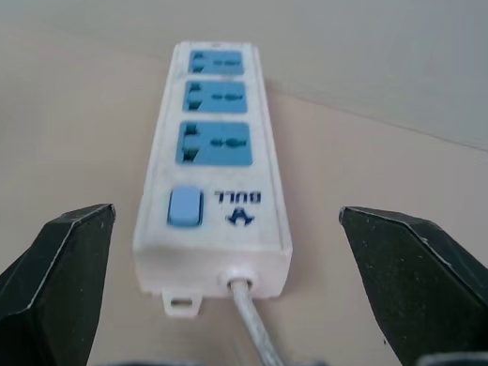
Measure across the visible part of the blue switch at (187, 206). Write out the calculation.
Real span ≈ 1.3 cm
Edges: (169, 205), (201, 207)
Span in pixels = √((201 - 169)² + (207 - 205)²) = 32 px
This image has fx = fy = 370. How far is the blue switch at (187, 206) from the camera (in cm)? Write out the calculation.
Distance = focal length × real span / span in pixels = 370 × 1.3 / 32 = 15.0 cm
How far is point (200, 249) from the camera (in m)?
0.14
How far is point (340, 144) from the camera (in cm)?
23.6
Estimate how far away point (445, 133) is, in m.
0.25
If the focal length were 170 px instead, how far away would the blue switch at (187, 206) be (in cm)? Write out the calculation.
Distance = focal length × real span / span in pixels = 170 × 1.3 / 32 = 6.9 cm
